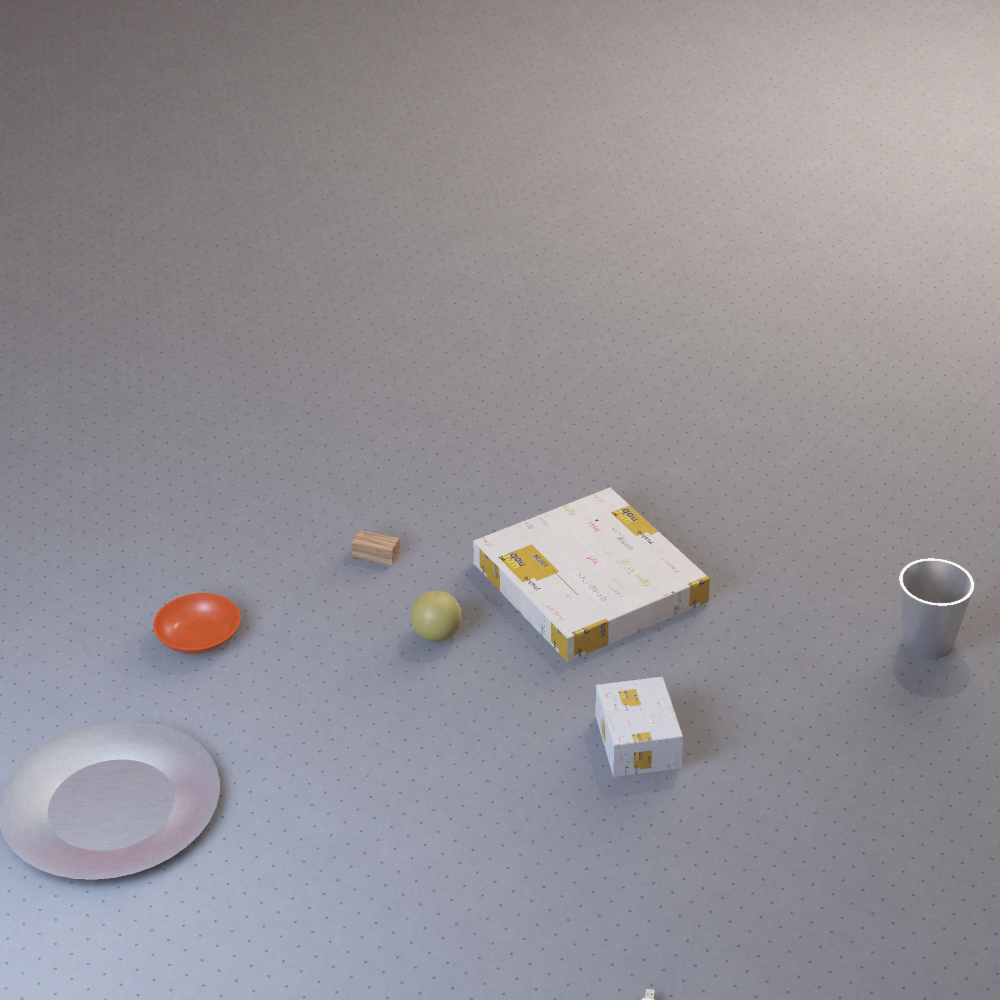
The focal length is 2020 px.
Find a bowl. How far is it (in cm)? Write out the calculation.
Pixel: (196, 623)
Endpoints: (153, 623), (239, 623)
Size in pixels = 239 − 153 = 86 px
Actual size ≈ 9.8 cm
Distance from the camera = focal length × actual size ÷ size in pixels = 2020 × 9.8 ÷ 86 = 230.2 cm
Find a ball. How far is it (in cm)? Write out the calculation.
Pixel: (436, 616)
Endpoints: (411, 616), (461, 616)
Size in pixels = 461 − 411 = 50 px
Actual size ≈ 5.6 cm
Distance from the camera = focal length × actual size ÷ size in pixels = 2020 × 5.6 ÷ 50 = 226.2 cm
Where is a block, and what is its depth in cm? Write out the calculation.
Pixel: (375, 547)
Endpoints: (351, 542), (399, 552)
Size in pixels = √((399 − 351)² + (552 − 542)²) = 49 px
Actual size ≈ 5.9 cm
Distance from the camera = focal length × actual size ÷ size in pixels = 2020 × 5.9 ÷ 49 = 243.2 cm
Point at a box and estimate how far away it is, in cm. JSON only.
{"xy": [590, 573], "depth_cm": 234.0}
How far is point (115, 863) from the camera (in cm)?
203.0
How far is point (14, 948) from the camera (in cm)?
196.0
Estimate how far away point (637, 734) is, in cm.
211.2
